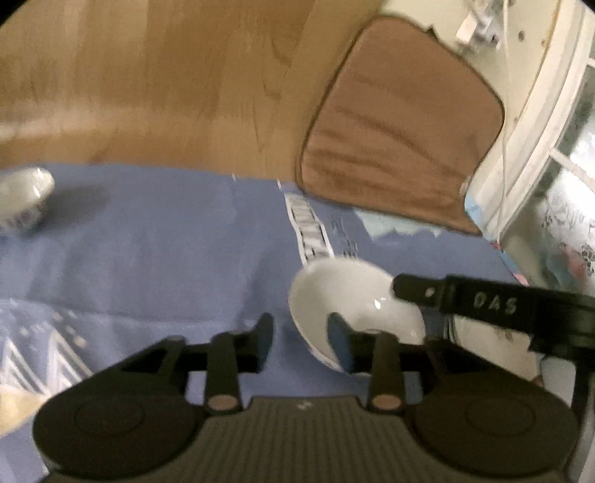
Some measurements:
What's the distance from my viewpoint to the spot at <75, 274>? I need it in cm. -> 16.1 cm.
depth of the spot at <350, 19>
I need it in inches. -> 10.9 in.
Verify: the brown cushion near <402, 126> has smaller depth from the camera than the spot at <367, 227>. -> Nope.
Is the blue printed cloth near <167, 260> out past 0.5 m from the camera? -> Nope.
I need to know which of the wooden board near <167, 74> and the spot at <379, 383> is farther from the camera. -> The wooden board near <167, 74>.
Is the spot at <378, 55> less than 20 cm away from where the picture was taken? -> Nope.
